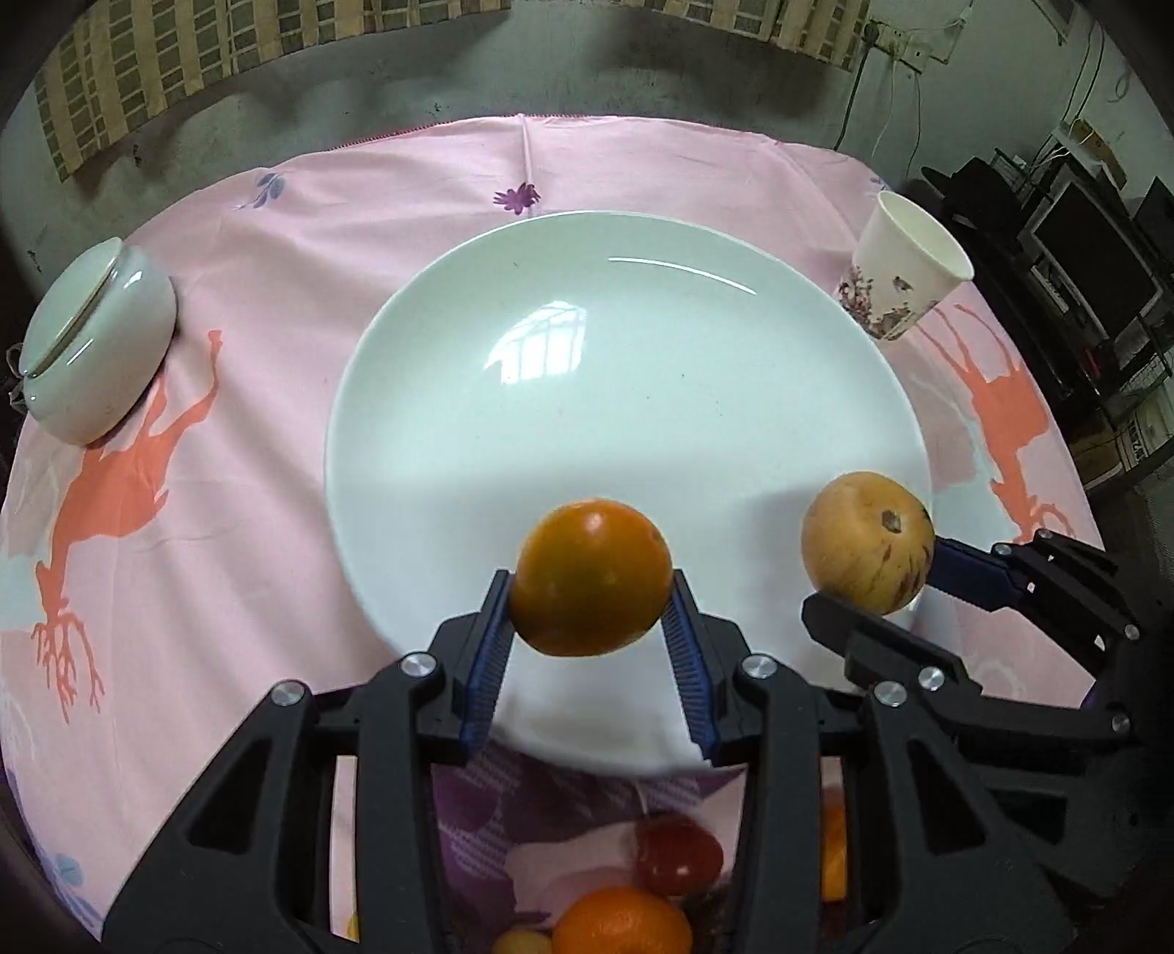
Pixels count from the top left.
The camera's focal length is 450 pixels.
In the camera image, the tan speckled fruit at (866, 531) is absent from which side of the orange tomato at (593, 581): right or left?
left
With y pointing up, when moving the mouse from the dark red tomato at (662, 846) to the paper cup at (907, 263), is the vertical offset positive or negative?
positive
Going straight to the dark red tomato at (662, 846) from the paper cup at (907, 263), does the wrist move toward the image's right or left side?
left
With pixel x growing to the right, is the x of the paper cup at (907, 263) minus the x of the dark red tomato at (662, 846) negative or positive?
positive
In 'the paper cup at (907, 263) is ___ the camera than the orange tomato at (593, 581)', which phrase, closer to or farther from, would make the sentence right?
farther from
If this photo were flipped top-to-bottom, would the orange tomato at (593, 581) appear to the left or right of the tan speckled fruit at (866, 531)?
left
